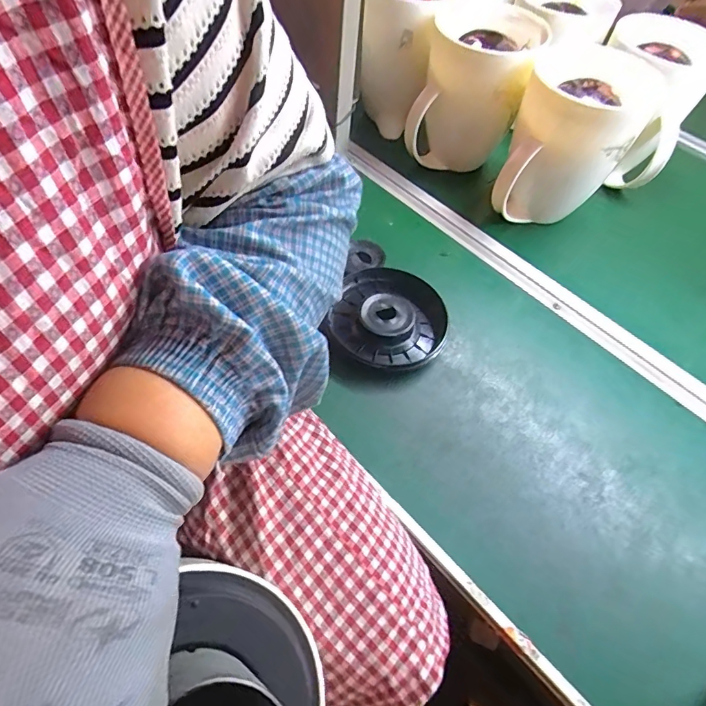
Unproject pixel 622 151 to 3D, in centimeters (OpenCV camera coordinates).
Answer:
(29.9, -22.4, 50.6)

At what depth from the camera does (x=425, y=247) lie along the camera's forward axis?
0.602 m

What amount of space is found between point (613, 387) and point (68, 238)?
1.717 ft

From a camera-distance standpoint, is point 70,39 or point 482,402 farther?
point 482,402

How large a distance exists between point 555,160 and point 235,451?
0.521m

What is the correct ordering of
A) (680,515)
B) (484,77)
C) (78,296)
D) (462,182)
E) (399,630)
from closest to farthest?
(78,296), (399,630), (680,515), (484,77), (462,182)

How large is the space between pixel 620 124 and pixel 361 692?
56.1 cm

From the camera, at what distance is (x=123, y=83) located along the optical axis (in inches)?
6.76

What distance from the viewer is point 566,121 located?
1.609 feet

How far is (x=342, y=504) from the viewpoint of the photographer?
13.27 inches

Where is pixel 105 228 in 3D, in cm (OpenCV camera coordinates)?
(-10.0, -5.0, 18.4)

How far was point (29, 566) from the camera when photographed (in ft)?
0.469

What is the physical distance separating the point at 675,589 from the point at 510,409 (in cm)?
20.6

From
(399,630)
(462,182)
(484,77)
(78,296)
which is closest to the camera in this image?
(78,296)

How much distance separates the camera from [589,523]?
431mm

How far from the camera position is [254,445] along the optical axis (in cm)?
24.4

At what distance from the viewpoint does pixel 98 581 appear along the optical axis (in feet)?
0.501

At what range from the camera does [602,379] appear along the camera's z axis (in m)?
0.507

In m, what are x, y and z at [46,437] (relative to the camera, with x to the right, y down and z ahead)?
(-0.131, 0.036, 0.194)

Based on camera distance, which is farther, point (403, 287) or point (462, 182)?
point (462, 182)

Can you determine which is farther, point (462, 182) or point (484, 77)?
point (462, 182)

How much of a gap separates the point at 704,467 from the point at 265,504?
1.465ft
